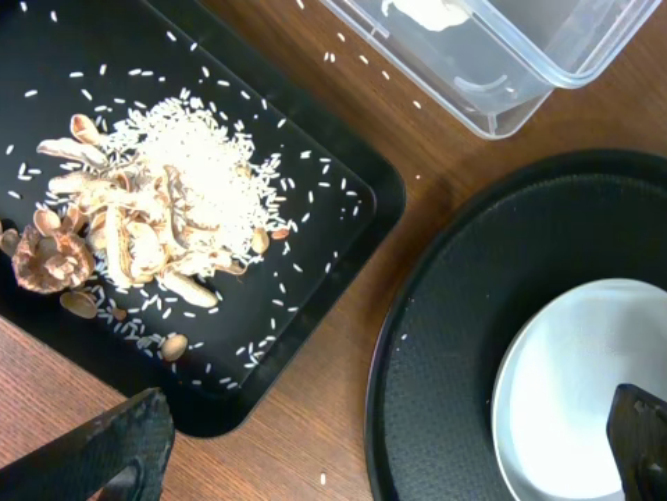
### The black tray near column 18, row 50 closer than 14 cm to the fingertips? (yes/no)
no

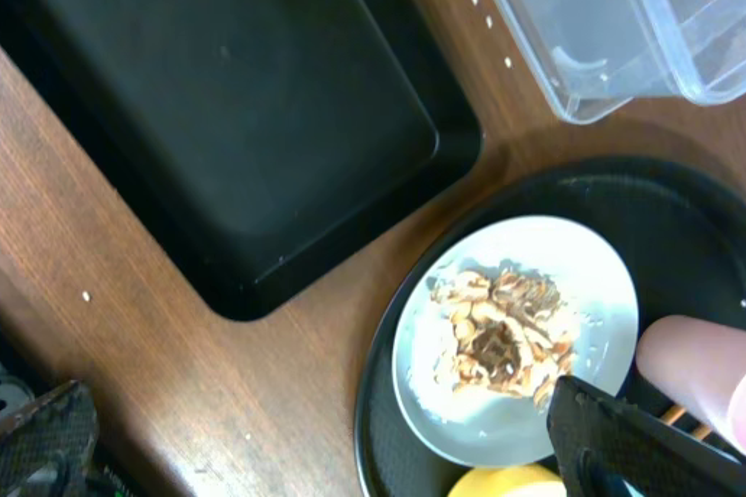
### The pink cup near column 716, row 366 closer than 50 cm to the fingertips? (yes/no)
yes

